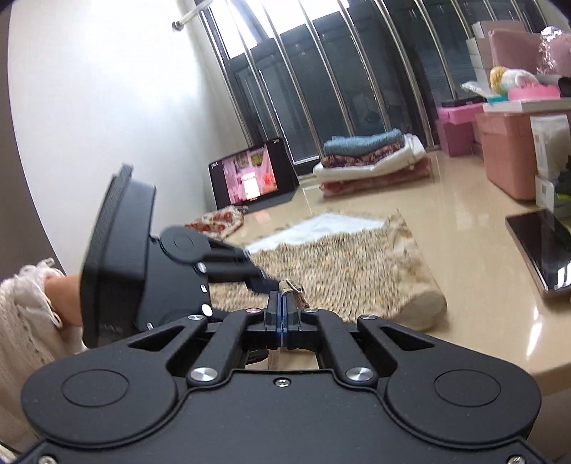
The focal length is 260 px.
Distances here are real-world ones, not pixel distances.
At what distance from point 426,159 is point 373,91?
37.8cm

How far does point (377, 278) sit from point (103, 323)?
0.26 metres

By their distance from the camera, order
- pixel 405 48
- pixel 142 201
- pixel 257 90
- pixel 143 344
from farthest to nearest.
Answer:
pixel 257 90 > pixel 405 48 > pixel 142 201 > pixel 143 344

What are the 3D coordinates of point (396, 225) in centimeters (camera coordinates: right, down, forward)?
(17.2, -1.0, 36.9)

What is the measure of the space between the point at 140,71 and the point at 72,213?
54.5cm

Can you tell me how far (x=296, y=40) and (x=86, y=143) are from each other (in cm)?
76.8

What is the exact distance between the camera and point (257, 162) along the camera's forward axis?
0.87 metres

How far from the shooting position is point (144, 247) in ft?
0.40

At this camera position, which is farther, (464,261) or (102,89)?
(102,89)

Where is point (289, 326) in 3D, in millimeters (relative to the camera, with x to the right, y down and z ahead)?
(3, 35, 96)

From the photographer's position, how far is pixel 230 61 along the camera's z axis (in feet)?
3.12

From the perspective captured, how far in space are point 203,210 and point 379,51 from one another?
84.1 centimetres

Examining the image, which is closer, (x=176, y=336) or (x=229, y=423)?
(x=229, y=423)

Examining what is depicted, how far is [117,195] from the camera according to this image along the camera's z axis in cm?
12.8

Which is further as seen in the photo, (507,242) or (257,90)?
(257,90)

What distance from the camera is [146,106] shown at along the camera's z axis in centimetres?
73.3

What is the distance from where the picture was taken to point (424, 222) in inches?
13.73

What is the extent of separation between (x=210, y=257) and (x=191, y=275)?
2.8 cm

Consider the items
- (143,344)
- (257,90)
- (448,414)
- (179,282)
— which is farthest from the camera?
(257,90)

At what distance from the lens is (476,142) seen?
1.732ft

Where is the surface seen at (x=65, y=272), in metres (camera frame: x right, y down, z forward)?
(-0.515, 0.096, 0.478)

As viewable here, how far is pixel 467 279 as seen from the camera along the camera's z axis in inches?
8.29

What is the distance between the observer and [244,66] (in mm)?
930
